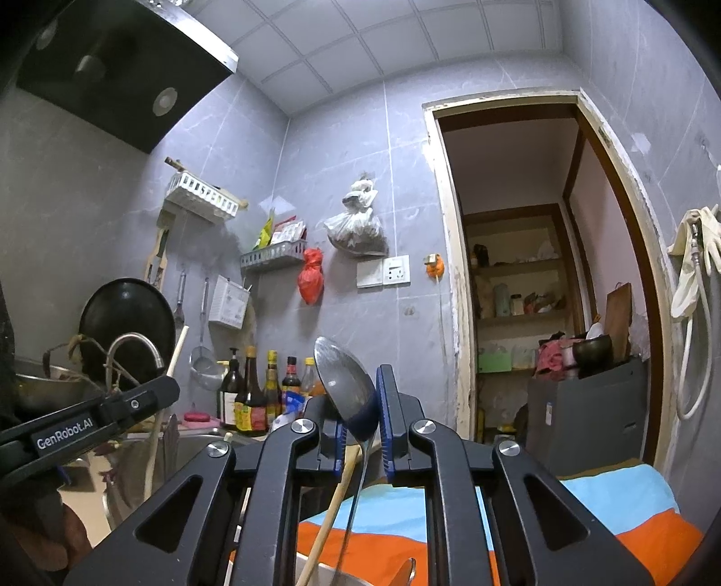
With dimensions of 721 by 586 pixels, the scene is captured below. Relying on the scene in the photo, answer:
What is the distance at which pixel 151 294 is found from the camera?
61.3 cm

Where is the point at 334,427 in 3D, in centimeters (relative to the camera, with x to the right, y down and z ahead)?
(-0.8, 4.3, 8.8)

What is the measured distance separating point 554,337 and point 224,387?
1958 millimetres

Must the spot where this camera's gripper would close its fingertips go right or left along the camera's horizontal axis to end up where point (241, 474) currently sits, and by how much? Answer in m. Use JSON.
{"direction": "left", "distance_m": 0.034}

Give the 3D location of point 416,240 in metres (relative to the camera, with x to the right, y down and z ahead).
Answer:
(0.182, -0.189, 0.832)

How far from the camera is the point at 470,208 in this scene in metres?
1.996

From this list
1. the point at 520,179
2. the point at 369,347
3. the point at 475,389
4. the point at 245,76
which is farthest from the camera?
the point at 520,179

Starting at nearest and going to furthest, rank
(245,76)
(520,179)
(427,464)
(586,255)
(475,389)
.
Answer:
(427,464) → (475,389) → (245,76) → (586,255) → (520,179)

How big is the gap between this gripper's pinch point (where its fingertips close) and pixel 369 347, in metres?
0.702

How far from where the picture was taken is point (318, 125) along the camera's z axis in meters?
1.193

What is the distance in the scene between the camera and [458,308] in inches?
29.22

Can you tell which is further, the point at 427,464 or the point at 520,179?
the point at 520,179

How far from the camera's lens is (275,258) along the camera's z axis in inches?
36.85

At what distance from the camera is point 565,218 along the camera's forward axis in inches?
62.83

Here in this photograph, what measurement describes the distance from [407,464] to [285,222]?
1131 mm

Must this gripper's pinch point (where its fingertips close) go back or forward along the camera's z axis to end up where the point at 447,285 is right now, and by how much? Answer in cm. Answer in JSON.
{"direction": "forward", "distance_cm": 63.4}

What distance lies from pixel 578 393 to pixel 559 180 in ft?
5.203

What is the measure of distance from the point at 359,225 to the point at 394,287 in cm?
21.9

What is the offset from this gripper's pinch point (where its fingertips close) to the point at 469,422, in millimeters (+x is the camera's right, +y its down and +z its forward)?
(303, 292, 529)

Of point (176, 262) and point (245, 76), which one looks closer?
point (176, 262)

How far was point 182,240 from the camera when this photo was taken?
77.3 centimetres

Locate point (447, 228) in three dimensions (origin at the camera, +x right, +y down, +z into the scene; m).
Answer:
(0.274, -0.223, 0.800)

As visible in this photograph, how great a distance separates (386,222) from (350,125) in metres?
0.594

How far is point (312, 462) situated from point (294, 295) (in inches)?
37.38

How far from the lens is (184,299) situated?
2.536ft

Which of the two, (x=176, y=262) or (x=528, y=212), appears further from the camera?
(x=528, y=212)

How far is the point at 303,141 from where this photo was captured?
1208 mm
